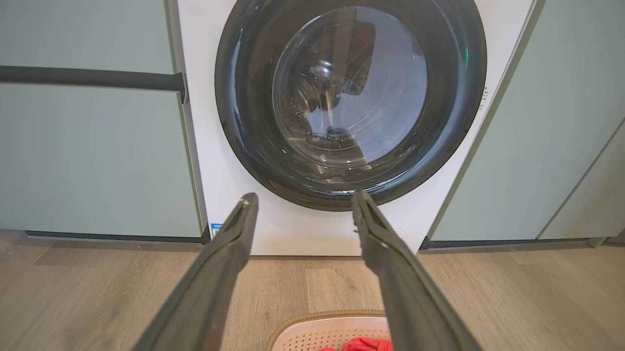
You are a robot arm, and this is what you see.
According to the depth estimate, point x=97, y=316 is 0.517 meters from the camera.
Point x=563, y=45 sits 0.464 meters from the camera.
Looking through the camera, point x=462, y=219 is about 0.692 meters away.
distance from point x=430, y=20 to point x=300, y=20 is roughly 0.218 meters
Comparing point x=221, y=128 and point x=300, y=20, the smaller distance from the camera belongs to point x=300, y=20.
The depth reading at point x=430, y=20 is 0.392 meters.
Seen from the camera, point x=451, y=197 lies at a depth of 0.639 meters.
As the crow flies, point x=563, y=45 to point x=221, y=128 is 0.722 meters.
